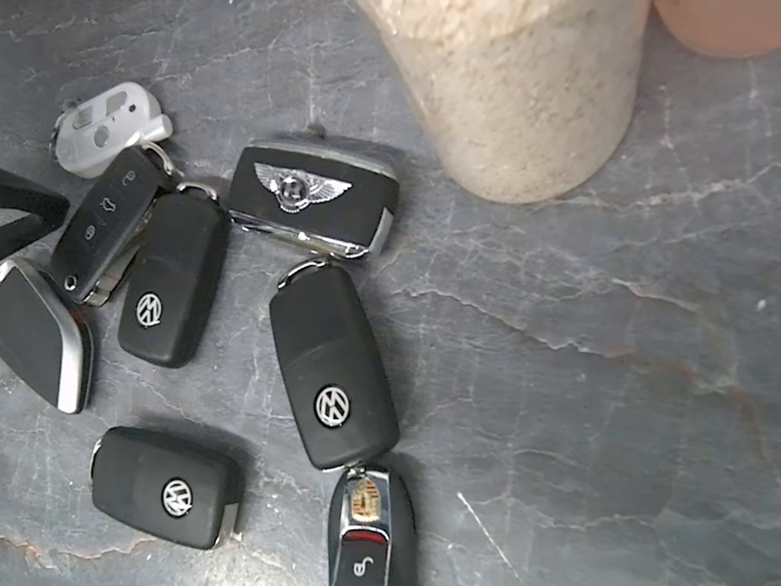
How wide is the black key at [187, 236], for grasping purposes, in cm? Approx. 3.4 cm
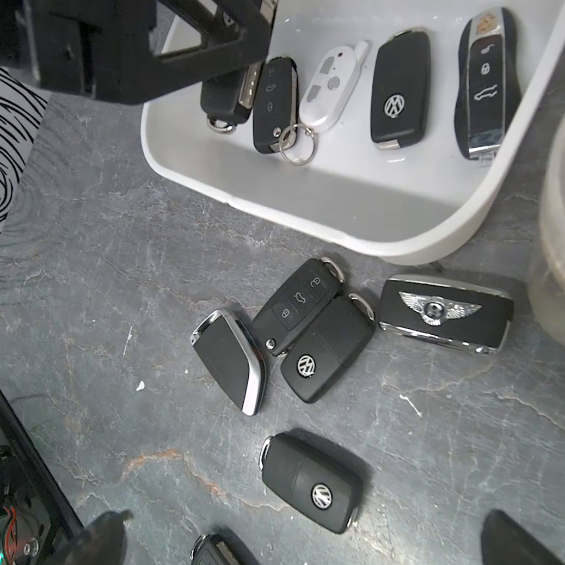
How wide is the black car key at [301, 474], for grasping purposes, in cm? Approx. 3.5 cm
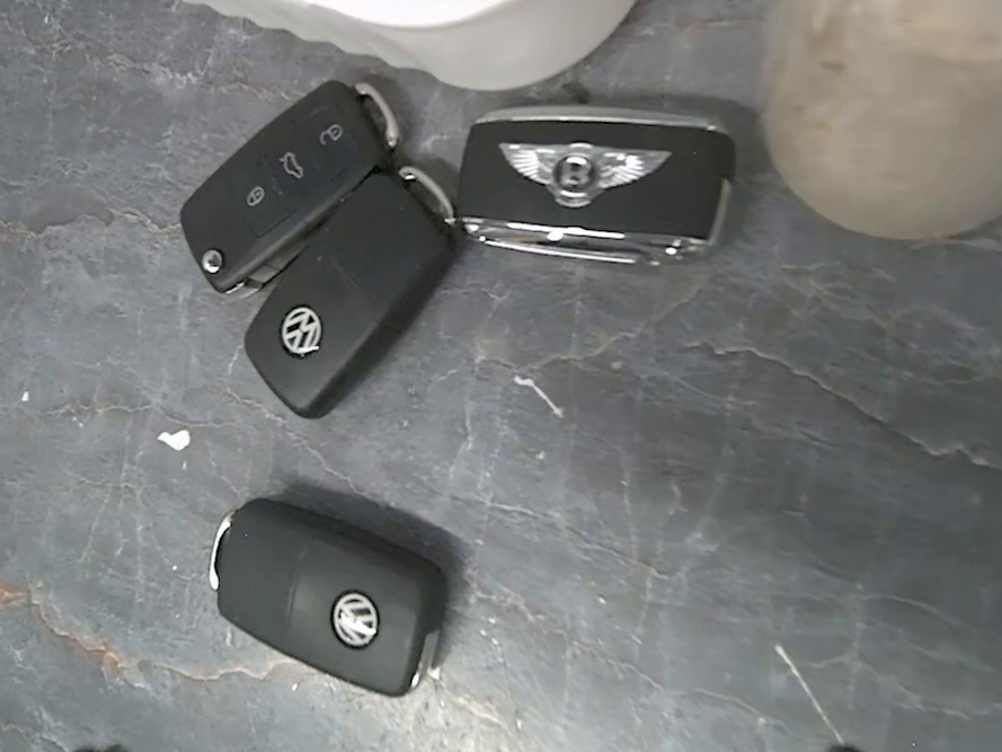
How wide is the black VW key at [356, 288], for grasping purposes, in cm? Approx. 3.4 cm
